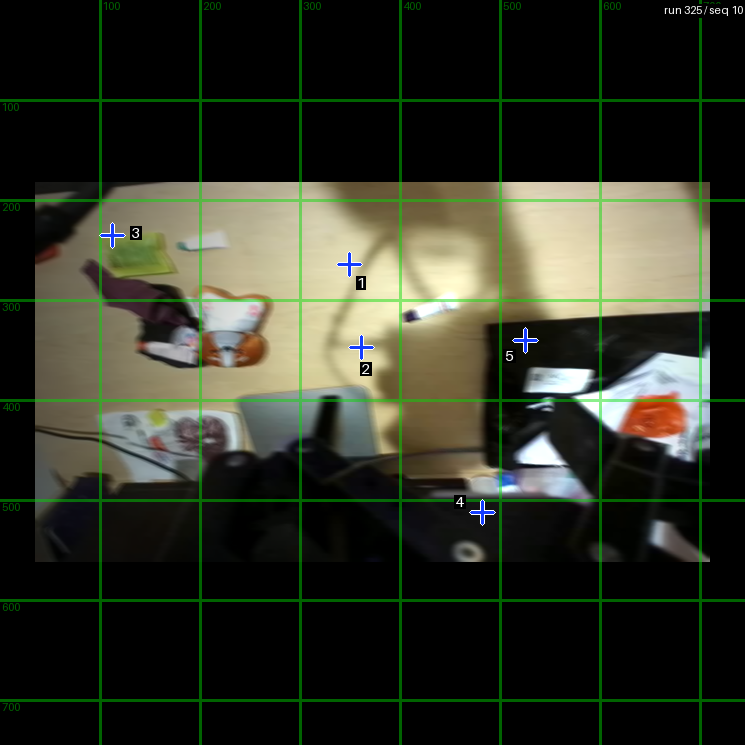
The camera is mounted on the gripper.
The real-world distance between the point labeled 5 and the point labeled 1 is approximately 11.7in.
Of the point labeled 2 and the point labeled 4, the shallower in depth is the point labeled 4.
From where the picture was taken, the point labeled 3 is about 22.7in away.
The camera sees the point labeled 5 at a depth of 23.7in.
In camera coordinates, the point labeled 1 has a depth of 23.0in.
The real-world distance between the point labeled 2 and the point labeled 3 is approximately 16.1in.
